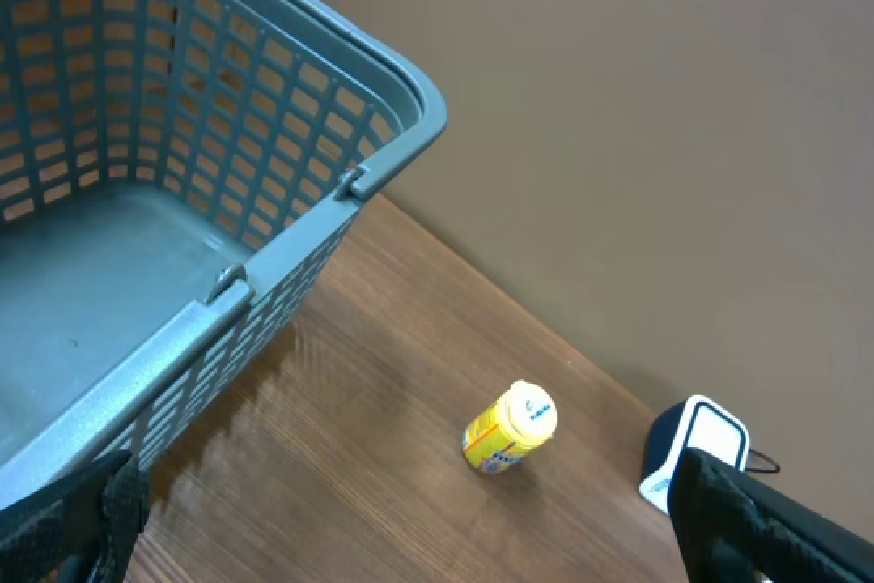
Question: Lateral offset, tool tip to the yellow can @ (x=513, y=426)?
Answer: 9.4 cm to the right

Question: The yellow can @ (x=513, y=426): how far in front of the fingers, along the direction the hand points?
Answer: 30.0 cm

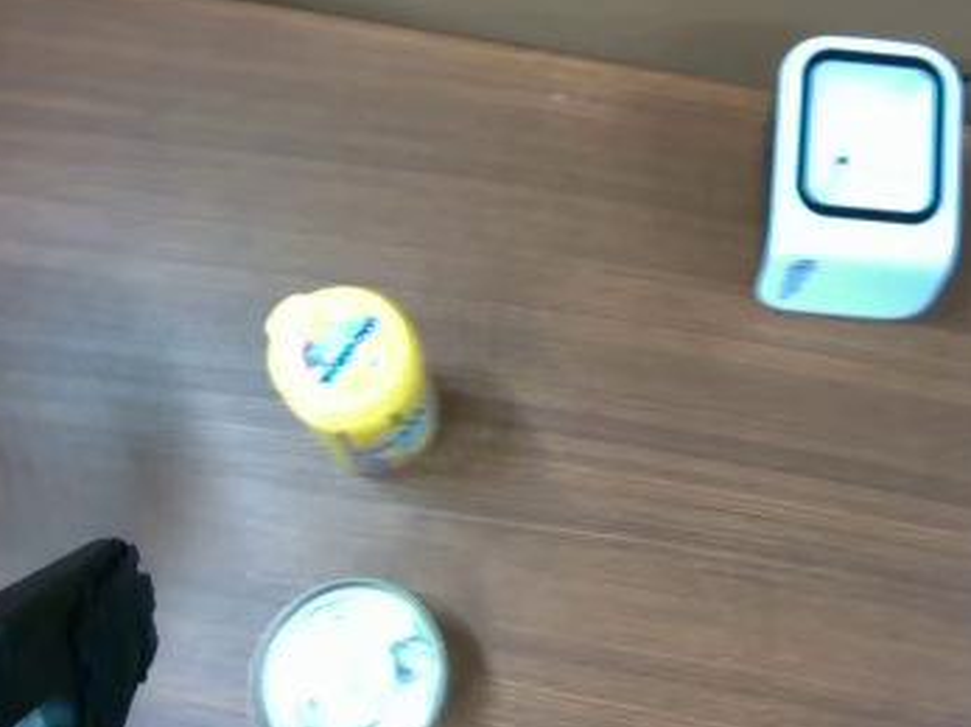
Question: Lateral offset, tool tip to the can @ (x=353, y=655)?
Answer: 10.1 cm to the left

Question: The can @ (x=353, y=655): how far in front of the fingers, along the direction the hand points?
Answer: 18.6 cm

